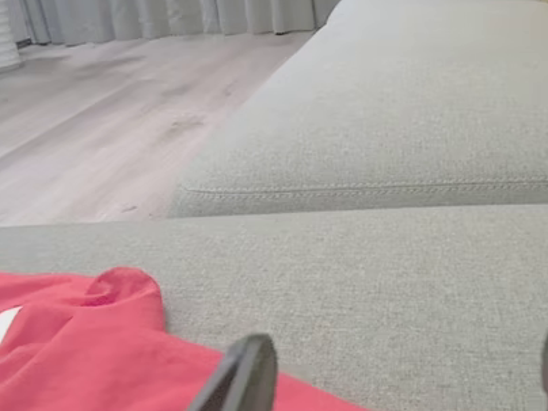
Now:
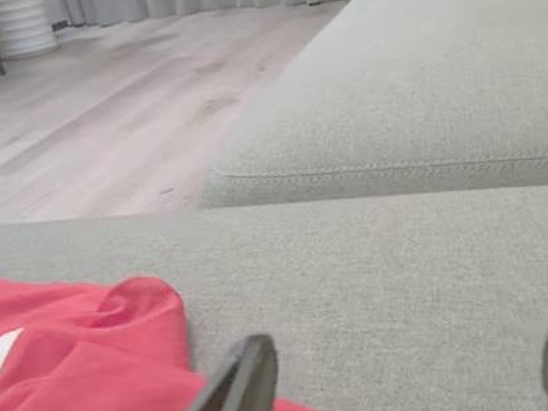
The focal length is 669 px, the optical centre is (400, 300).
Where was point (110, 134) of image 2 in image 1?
[74, 152]
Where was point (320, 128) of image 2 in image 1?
[283, 150]
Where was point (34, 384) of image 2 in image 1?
[36, 347]
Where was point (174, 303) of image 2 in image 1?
[153, 289]
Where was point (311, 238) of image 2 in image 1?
[272, 242]
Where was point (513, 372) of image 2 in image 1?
[436, 346]
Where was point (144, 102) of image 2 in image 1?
[109, 122]
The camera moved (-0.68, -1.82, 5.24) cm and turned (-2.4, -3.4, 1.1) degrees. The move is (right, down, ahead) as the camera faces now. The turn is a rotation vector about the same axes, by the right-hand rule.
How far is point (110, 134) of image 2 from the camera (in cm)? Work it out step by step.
Same point in image 1: (74, 152)
Lens distortion: small
Corrected for the turn = (74, 152) rotated by (2.4, 3.4, -1.1) degrees = (116, 133)
Disparity in x = 116 - 110 = 6 px, too small to triangulate
Depth ≈ 189.4 cm
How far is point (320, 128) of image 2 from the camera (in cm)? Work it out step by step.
Same point in image 1: (283, 150)
Lens distortion: small
Corrected for the turn = (283, 150) rotated by (2.4, 3.4, -1.1) degrees = (319, 124)
Disparity in y = 124 - 128 = -4 px, too small to triangulate
Depth ≈ 60.3 cm
